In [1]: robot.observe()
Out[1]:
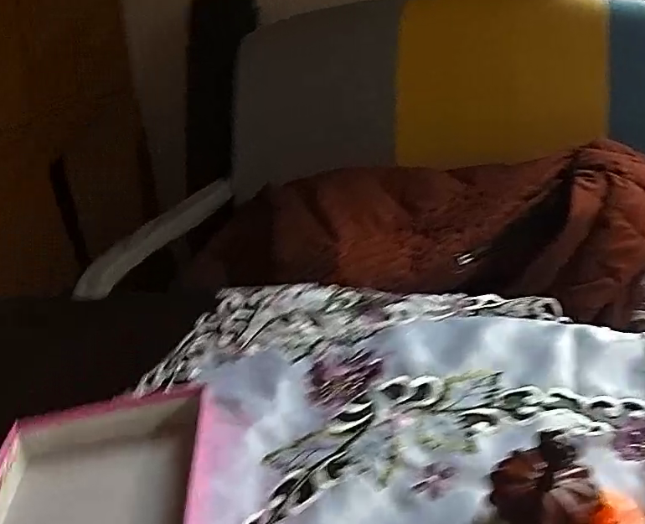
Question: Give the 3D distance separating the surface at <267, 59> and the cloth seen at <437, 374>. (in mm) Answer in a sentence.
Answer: The straight-line distance between the surface at <267, 59> and the cloth seen at <437, 374> is 881 mm.

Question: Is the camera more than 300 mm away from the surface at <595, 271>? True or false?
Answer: True

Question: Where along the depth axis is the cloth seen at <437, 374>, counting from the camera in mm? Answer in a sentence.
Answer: Judging by eye, the cloth seen at <437, 374> is 367 mm from the camera.

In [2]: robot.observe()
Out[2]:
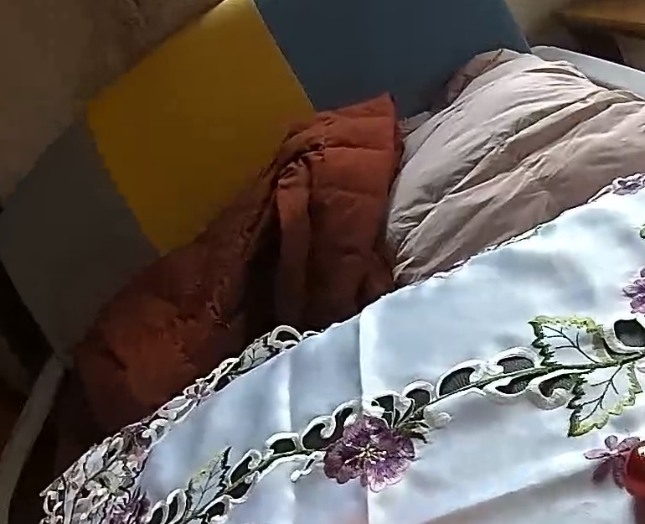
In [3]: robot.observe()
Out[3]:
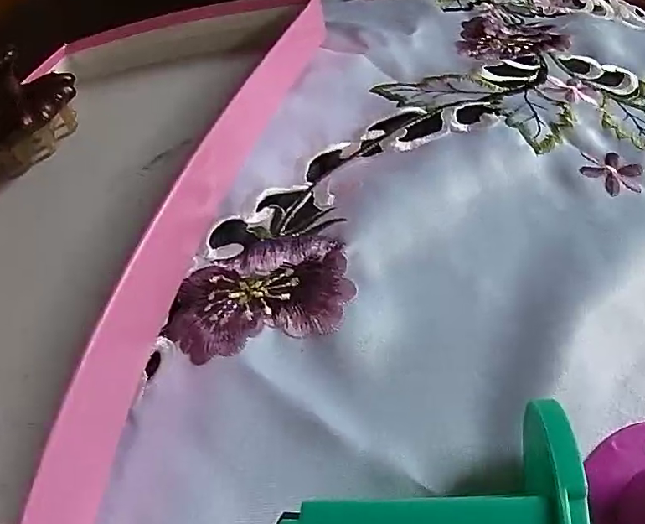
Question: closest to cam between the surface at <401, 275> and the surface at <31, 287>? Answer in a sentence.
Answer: The nearer to the camera, of the surface at <401, 275> and the surface at <31, 287>, is the surface at <401, 275>.

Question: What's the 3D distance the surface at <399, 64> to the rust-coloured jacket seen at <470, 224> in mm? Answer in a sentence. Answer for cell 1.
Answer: The actual distance between the surface at <399, 64> and the rust-coloured jacket seen at <470, 224> is close to 416 mm.

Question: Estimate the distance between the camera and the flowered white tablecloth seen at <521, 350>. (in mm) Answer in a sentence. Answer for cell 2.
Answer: In camera coordinates, the flowered white tablecloth seen at <521, 350> has a depth of 280 mm.

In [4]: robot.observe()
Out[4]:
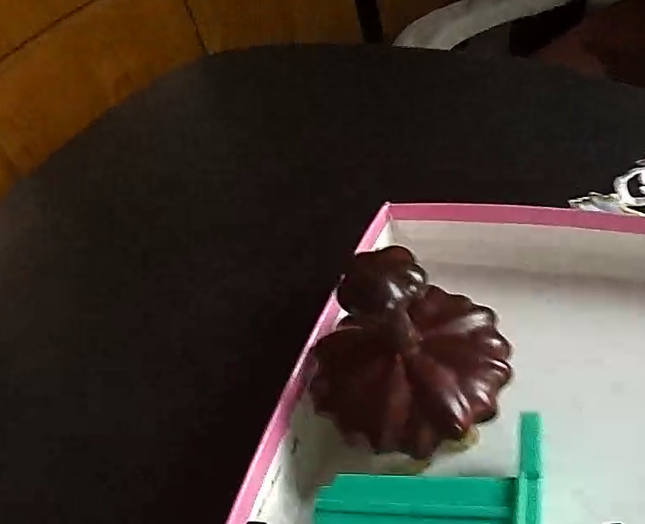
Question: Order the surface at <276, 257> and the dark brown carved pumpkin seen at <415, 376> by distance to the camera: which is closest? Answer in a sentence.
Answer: The surface at <276, 257> and the dark brown carved pumpkin seen at <415, 376> differ in depth, and the closer of them is the dark brown carved pumpkin seen at <415, 376>.

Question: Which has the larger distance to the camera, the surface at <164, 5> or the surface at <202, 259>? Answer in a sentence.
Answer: Of the surface at <164, 5> and the surface at <202, 259>, the more remote from the camera is the surface at <164, 5>.

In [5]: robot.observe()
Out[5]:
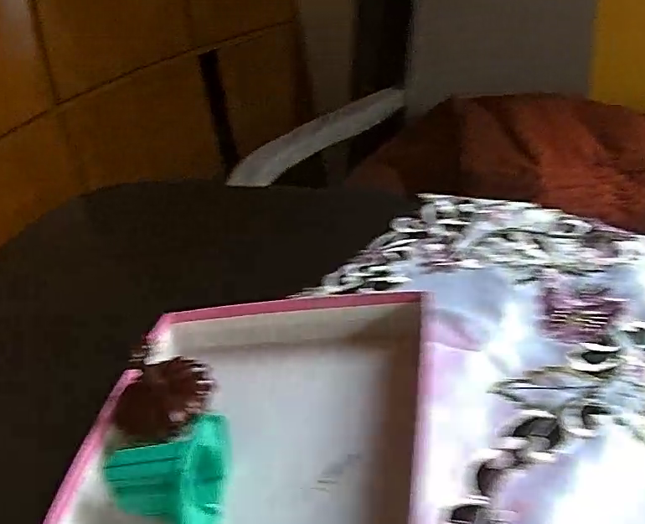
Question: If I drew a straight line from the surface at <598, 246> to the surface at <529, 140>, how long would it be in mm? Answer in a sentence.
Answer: A string stretched from the surface at <598, 246> to the surface at <529, 140> would measure 332 mm.

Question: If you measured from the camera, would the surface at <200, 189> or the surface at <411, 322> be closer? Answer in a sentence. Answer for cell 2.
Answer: Depth-wise, of the surface at <200, 189> and the surface at <411, 322>, the nearer is the surface at <411, 322>.

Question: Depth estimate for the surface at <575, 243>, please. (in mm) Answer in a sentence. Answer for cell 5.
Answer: From where the picture was taken, the surface at <575, 243> is about 374 mm away.

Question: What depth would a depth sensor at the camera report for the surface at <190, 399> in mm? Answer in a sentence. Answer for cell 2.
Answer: Along the camera's viewing axis, the surface at <190, 399> is 453 mm out.

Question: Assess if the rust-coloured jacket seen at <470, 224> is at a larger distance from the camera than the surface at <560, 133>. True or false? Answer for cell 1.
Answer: False

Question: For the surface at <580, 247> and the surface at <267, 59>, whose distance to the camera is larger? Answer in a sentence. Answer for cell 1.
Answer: Of the surface at <580, 247> and the surface at <267, 59>, the one farther from the camera is the surface at <267, 59>.

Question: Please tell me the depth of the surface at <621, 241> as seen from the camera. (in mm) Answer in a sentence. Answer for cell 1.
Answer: The surface at <621, 241> appears at a camera distance of 547 mm.

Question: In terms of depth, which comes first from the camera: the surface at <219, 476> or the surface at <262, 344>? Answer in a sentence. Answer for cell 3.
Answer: Depth-wise, of the surface at <219, 476> and the surface at <262, 344>, the nearer is the surface at <219, 476>.

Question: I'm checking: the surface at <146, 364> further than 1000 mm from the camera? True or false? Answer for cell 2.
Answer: False

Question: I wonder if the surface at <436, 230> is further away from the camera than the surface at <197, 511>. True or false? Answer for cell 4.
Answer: True

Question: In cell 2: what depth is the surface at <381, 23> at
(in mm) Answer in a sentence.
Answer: The z-distance from the camera to the surface at <381, 23> is 800 mm.

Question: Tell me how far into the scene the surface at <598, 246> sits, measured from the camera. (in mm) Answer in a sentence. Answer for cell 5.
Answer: The distance from the camera to the surface at <598, 246> is 367 mm.

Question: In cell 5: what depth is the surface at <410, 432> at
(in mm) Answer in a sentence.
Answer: The surface at <410, 432> lies at roughly 247 mm from the camera.

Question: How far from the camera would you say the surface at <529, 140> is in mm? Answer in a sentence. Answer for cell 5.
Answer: In camera coordinates, the surface at <529, 140> has a depth of 654 mm.

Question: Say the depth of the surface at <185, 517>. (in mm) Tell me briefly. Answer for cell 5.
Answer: The surface at <185, 517> is at a depth of 206 mm.

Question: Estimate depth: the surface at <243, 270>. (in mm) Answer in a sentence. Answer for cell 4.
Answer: Measured from the camera, the surface at <243, 270> is 270 mm away.

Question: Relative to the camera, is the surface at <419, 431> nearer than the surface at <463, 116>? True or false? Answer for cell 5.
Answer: True

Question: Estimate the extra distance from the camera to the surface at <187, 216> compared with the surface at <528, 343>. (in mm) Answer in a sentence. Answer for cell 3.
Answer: The additional distance from the camera to the surface at <187, 216>, beyond the surface at <528, 343>, is 27 mm.

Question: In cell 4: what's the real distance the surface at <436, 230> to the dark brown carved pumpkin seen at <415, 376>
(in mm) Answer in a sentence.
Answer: As the crow flies, the surface at <436, 230> to the dark brown carved pumpkin seen at <415, 376> is 91 mm.

